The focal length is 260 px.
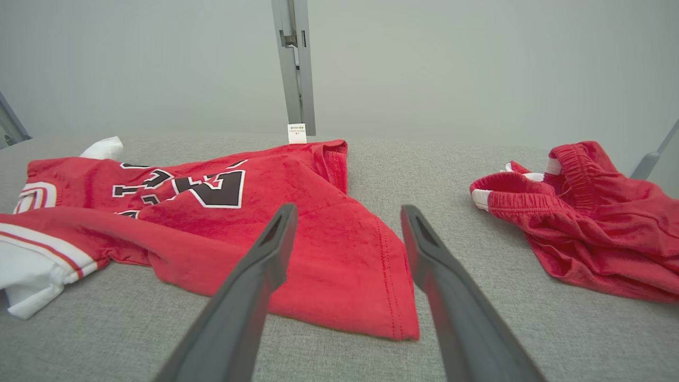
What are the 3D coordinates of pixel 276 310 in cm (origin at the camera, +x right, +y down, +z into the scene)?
(-4.3, 8.5, 18.2)

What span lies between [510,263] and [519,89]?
59.7 cm

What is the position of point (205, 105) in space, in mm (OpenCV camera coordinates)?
(-378, -237, 744)

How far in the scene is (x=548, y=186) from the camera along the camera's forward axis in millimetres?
222

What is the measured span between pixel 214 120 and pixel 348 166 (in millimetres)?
593

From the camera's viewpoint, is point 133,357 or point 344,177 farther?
point 344,177

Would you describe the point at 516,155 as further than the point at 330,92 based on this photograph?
No

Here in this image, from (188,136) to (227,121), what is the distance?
13.35 inches

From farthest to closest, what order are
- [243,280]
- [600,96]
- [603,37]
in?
[600,96] > [603,37] > [243,280]

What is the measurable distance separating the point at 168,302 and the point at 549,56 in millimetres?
824

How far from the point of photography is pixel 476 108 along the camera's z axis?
66.8 centimetres

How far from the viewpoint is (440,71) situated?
24.77 inches

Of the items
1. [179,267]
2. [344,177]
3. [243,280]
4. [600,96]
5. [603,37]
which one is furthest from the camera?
[600,96]

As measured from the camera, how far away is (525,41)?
573mm

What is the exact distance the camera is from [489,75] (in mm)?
620

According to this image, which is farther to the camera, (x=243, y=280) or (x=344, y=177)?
(x=344, y=177)

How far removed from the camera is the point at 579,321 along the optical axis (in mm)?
176

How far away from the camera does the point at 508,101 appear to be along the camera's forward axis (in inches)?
25.54

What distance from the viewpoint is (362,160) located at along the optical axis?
0.36 metres

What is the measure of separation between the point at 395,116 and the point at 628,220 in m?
0.56

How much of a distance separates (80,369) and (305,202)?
193mm

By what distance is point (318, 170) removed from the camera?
283mm

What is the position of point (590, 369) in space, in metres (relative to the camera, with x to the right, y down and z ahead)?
(0.157, 0.113, 0.152)
